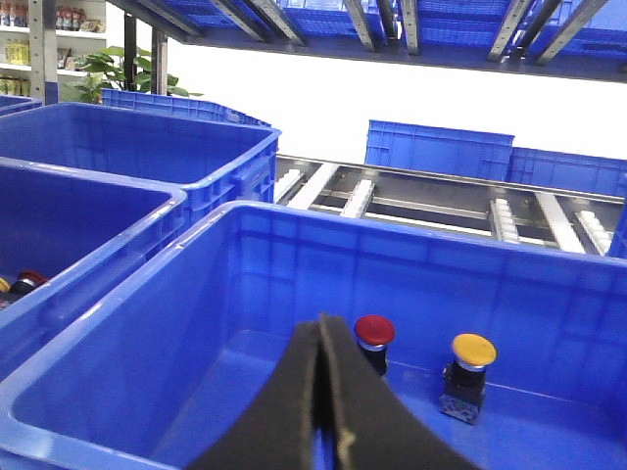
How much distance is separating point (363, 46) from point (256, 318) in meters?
1.101

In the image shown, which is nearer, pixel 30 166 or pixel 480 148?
pixel 30 166

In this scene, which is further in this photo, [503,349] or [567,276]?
[503,349]

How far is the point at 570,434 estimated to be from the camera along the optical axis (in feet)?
1.407

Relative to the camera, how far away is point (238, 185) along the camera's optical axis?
2.008 feet

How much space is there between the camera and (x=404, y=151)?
3.880 feet

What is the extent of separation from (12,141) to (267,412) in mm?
833

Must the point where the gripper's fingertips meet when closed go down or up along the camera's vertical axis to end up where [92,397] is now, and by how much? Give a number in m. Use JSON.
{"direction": "down", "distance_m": 0.075}

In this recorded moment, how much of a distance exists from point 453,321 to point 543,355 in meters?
0.086

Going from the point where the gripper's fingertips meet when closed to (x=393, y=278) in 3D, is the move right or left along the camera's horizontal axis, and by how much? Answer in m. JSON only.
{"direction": "right", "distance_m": 0.072}

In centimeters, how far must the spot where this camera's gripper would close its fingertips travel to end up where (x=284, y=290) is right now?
38.8

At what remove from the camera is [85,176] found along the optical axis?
0.516 metres

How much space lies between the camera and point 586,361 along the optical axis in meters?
0.444

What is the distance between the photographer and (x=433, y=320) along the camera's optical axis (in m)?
0.470

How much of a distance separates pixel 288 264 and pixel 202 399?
14.9cm

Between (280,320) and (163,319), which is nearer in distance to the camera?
(163,319)

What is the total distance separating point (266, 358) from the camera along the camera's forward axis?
49.7 cm

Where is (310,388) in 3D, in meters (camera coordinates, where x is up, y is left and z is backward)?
(-0.028, 0.001, -0.083)

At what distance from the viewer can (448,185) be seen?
3.524 ft

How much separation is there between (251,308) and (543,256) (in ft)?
0.966

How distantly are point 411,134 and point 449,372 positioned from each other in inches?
32.41

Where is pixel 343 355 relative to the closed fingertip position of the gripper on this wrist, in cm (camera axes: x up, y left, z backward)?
(0.6, -0.4, 2.3)

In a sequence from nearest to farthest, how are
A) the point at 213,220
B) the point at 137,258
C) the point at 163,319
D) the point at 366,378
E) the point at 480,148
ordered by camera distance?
the point at 366,378 < the point at 163,319 < the point at 137,258 < the point at 213,220 < the point at 480,148

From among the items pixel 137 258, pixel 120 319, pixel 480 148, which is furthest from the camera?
pixel 480 148

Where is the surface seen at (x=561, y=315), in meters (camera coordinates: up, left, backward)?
(-0.081, -0.219, -0.433)

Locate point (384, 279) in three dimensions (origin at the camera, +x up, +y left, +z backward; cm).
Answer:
(-5.3, -6.5, -46.6)

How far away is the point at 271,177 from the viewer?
0.778m
